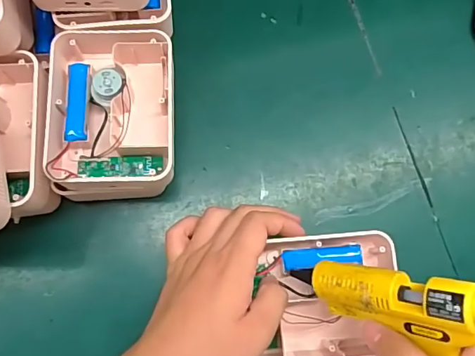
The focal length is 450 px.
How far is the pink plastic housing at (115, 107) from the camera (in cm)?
37.2
